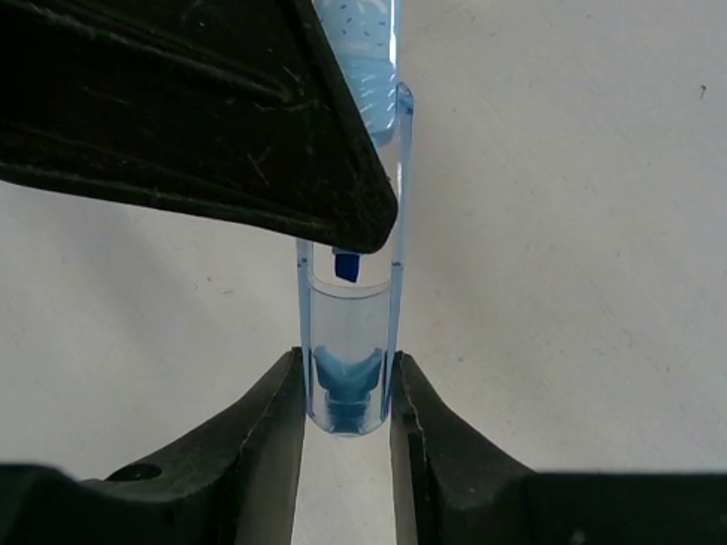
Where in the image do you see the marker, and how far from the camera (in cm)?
[348, 317], 13.4 cm

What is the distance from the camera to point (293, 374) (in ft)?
0.419

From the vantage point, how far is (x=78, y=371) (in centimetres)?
32.7

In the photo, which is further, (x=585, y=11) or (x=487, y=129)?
(x=585, y=11)

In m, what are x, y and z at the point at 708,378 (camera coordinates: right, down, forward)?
(0.198, 0.061, 0.326)

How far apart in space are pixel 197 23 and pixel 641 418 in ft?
1.033

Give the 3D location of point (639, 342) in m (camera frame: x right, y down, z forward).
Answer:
(0.160, 0.041, 0.332)

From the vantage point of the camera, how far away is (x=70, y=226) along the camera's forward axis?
35.1cm

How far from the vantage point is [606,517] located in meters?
0.032

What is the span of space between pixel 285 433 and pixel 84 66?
2.74 inches

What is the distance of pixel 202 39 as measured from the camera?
0.095 metres

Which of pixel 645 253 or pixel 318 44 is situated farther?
pixel 645 253

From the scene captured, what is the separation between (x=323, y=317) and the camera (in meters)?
0.135

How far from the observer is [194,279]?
1.122 ft

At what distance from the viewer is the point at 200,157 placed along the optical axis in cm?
10.1

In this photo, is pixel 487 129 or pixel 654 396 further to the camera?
pixel 487 129

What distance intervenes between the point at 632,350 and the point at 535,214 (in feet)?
0.320

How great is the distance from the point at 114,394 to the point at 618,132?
0.342 m
